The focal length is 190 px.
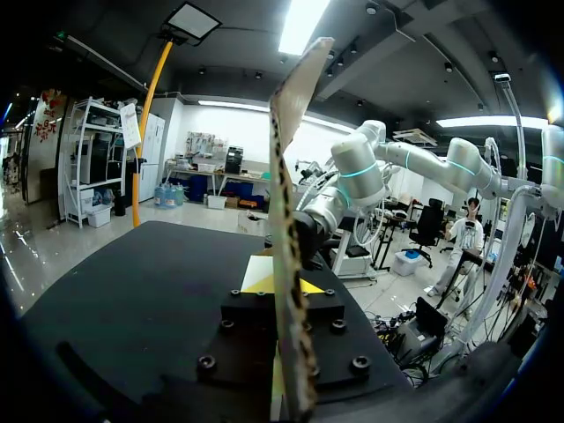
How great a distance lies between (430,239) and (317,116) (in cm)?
379.0

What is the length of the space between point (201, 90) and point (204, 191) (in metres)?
2.613

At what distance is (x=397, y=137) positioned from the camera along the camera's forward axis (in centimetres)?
430.5

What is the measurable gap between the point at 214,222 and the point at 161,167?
2.235 m

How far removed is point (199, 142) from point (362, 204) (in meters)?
4.762

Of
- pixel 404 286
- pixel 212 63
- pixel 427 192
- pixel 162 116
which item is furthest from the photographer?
pixel 427 192

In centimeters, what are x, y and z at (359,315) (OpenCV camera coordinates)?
(16.2, 23.0, 32.1)

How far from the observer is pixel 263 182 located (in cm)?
438.4

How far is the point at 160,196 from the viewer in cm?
308.6

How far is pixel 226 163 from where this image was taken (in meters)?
4.132

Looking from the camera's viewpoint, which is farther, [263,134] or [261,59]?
[263,134]

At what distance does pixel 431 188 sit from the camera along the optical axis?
4261mm

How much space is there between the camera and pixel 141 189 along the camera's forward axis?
3.061 metres

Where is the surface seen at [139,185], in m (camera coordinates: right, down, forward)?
(-2.957, -0.437, 2.978)

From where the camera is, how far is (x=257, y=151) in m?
4.422

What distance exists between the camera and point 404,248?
3.125 meters

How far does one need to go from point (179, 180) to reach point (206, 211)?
1.324 m

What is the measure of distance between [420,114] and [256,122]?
4.307 metres

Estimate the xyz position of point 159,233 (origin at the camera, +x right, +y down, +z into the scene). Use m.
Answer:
(-0.424, 0.090, 0.529)

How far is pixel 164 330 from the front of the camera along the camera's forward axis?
0.652ft

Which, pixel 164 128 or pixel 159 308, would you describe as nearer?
pixel 159 308

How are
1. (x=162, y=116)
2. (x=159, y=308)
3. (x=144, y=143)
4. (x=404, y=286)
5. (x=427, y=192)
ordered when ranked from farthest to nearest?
(x=427, y=192), (x=162, y=116), (x=144, y=143), (x=404, y=286), (x=159, y=308)

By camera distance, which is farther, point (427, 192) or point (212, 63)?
point (427, 192)
